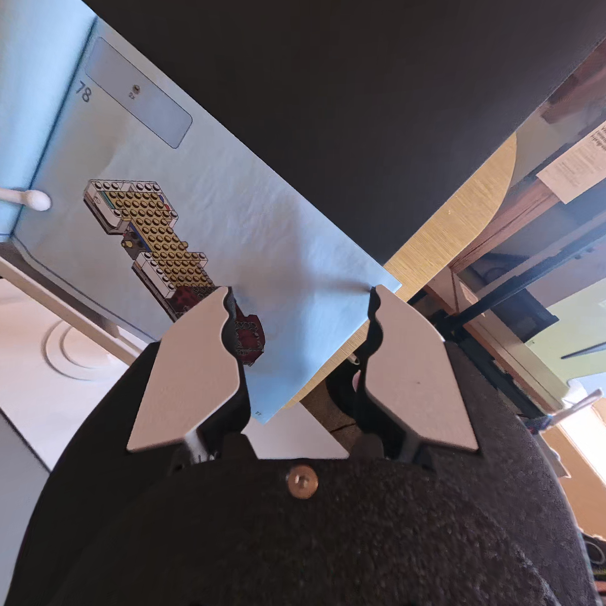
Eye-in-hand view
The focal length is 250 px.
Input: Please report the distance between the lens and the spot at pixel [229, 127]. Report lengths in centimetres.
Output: 12.0 centimetres.
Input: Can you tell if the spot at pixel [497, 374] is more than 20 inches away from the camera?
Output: Yes.
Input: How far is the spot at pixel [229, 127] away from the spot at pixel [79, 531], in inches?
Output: 5.7 inches.
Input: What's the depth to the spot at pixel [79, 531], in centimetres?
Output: 4.6 centimetres.
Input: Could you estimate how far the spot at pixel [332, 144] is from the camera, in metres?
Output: 0.120 metres.
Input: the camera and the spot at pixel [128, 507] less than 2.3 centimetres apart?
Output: No.
